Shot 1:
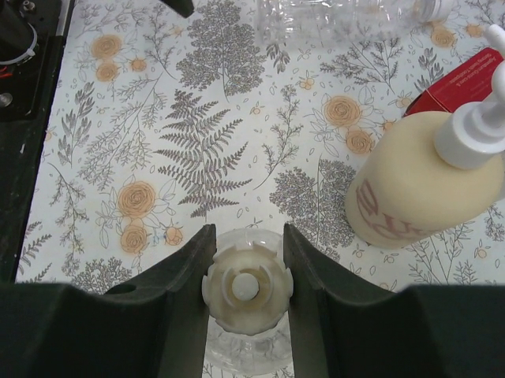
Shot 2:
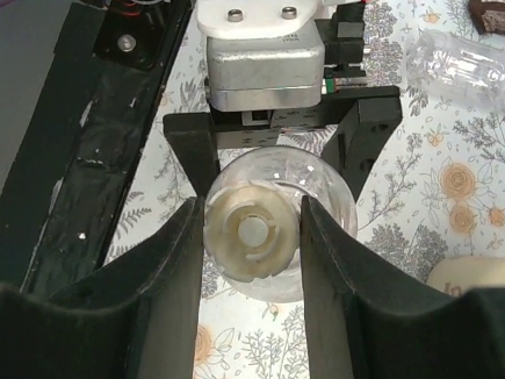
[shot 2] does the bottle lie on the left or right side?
Right.

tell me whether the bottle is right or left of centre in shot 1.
Right.

